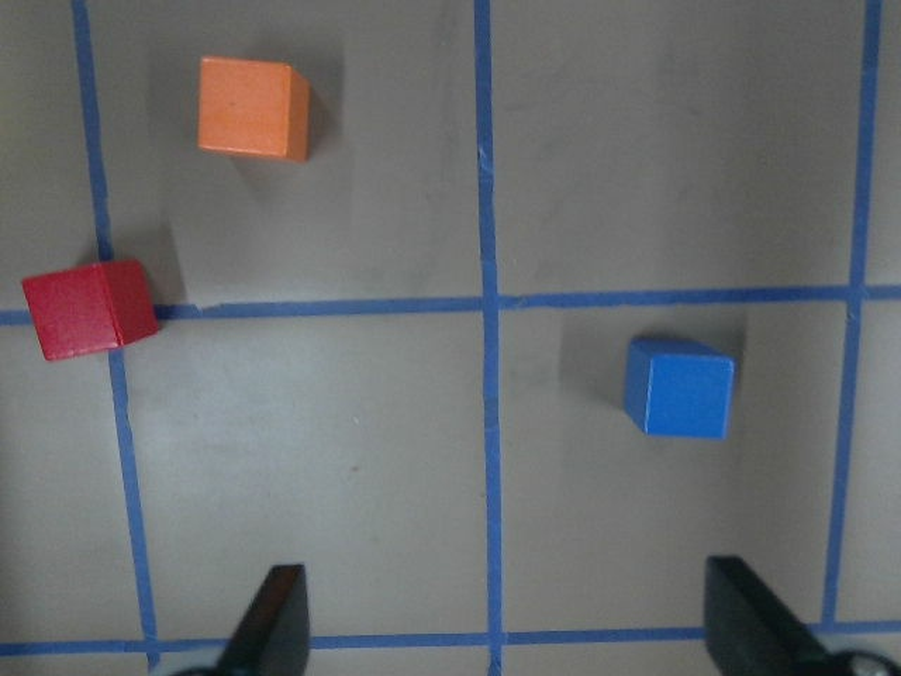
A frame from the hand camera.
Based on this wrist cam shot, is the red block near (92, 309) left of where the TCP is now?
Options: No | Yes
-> Yes
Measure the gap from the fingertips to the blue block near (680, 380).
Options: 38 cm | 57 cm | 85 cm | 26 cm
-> 26 cm
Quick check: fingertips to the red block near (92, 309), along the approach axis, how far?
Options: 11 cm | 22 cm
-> 22 cm
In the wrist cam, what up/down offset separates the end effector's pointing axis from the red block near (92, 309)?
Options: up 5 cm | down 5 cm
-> up 5 cm
